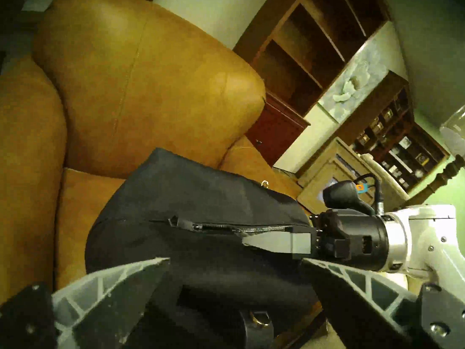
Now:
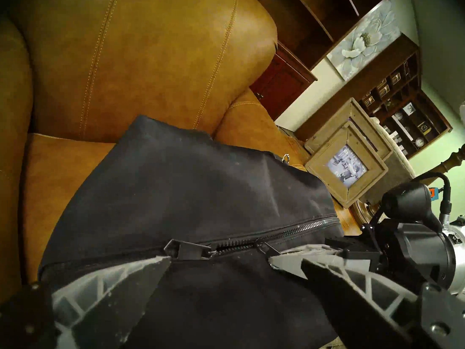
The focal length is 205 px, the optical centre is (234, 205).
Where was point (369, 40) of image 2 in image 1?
[358, 82]
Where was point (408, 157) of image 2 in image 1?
[407, 188]
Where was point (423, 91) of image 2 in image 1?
[417, 124]
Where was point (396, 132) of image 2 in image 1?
[395, 167]
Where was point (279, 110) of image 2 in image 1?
[277, 154]
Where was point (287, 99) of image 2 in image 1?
[285, 144]
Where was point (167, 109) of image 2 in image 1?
[176, 153]
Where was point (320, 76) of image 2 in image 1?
[313, 121]
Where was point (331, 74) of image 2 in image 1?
[325, 118]
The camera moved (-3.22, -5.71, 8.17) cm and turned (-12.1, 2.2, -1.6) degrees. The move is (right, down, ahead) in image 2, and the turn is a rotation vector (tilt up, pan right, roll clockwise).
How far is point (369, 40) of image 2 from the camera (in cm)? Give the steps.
Match in image 1: (358, 82)
Lens distortion: too large to triangulate
Estimated depth ≈ 194.3 cm
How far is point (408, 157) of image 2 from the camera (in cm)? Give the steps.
Match in image 1: (407, 188)
Lens distortion: too large to triangulate
Estimated depth ≈ 351.5 cm
